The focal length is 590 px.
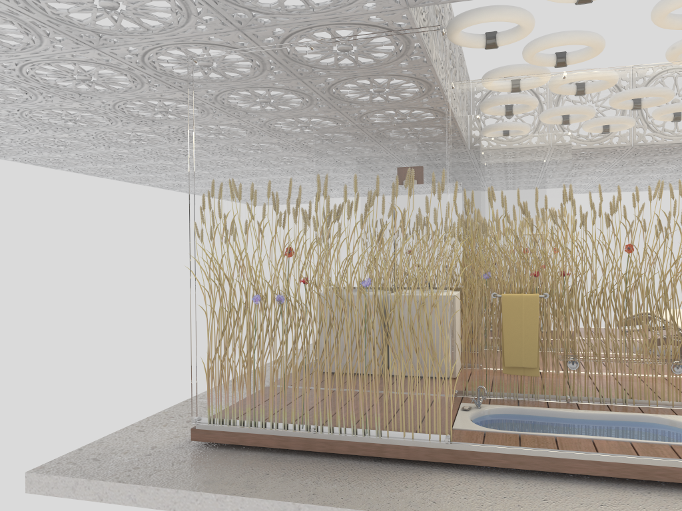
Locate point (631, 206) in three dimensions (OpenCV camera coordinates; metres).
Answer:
(2.21, -0.37, 4.51)

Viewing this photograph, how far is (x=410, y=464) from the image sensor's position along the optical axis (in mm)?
3791

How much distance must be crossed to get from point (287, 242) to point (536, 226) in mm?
2060

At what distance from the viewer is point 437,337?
368 cm

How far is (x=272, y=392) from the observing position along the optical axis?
13.1 ft

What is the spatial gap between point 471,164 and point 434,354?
1.86 metres

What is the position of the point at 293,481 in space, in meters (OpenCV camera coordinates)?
(-0.28, 1.35, 3.53)

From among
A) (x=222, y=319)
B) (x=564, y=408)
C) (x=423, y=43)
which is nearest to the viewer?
(x=423, y=43)

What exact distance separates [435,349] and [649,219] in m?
2.10

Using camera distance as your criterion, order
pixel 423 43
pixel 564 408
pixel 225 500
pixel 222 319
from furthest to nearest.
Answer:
pixel 564 408 → pixel 222 319 → pixel 423 43 → pixel 225 500

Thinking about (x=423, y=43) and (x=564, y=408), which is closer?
(x=423, y=43)

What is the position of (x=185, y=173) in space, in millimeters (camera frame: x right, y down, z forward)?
(-2991, -1582, 11359)

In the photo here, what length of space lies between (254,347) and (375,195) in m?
1.32

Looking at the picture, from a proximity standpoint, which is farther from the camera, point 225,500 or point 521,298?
point 521,298

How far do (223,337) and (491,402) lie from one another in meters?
2.19

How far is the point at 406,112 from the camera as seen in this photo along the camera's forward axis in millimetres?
3726

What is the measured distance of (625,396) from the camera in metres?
4.53

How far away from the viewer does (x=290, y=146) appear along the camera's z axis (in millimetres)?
3945

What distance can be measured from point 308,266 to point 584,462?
205cm

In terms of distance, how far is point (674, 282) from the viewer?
14.5ft

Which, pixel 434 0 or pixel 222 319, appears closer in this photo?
pixel 434 0

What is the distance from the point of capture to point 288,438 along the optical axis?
398 centimetres

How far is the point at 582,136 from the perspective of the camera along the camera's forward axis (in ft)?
15.1
